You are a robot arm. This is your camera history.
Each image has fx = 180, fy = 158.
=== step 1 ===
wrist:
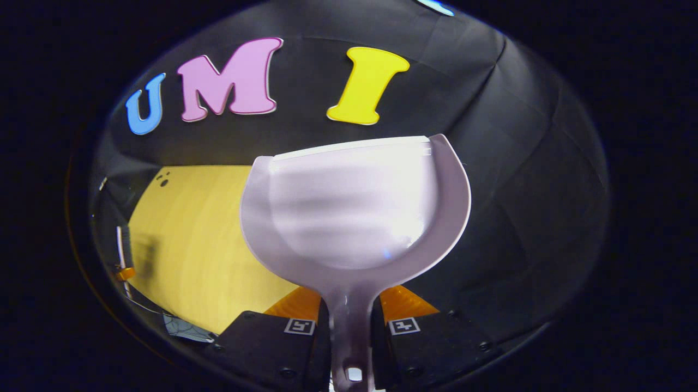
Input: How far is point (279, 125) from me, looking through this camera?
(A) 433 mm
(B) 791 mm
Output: A
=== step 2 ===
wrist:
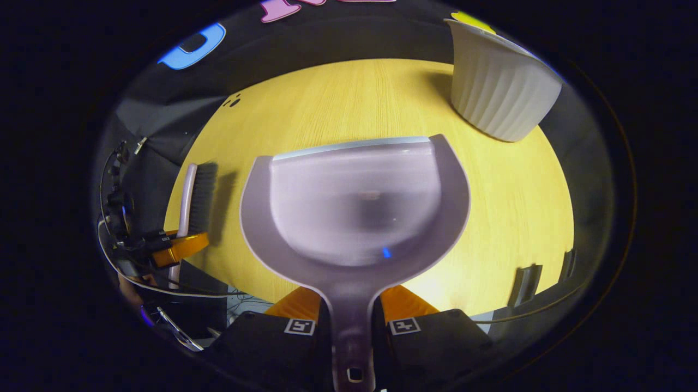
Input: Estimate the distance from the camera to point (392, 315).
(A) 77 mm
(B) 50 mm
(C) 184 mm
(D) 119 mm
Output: A
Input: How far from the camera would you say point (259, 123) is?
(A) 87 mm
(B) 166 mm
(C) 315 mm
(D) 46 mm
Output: C
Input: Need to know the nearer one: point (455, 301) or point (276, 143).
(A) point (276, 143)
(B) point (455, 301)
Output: B
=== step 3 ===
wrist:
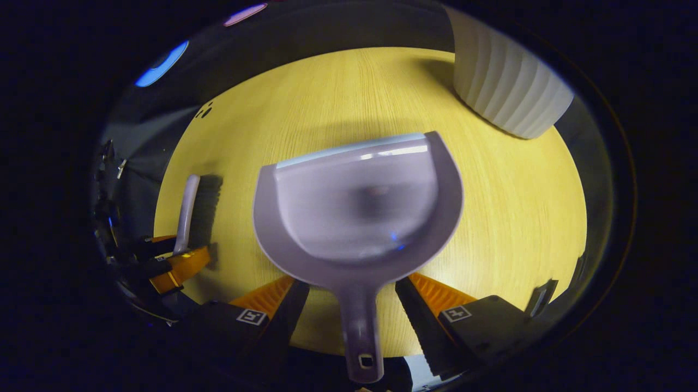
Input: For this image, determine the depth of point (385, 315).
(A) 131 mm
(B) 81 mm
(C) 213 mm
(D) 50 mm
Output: A
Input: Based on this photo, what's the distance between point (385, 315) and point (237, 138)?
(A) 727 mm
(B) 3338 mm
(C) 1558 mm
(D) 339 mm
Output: D
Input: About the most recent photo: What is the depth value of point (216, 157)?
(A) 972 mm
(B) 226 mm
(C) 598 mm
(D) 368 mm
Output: B
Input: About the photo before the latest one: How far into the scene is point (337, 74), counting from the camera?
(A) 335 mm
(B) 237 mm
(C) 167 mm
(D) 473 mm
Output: A
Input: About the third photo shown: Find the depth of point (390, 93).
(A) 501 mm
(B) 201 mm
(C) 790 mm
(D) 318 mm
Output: B
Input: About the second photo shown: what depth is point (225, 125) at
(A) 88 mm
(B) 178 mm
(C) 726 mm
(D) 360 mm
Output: D
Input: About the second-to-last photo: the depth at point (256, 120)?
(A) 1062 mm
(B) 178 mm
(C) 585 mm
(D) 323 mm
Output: D
